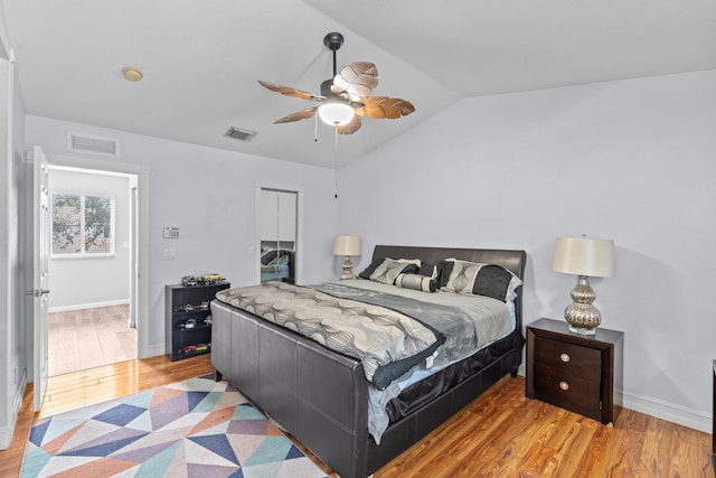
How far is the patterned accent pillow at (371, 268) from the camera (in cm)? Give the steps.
Edge pixels: (361, 278), (383, 257)
Actual size ~ 39.6 cm
Apparent size = sqrt((383 - 361)**2 + (278 - 257)**2) = 30 px
Focal length ~ 350 px
Depth = focal length * actual size / apparent size = 350 * 39.6 / 30 = 462.0 cm
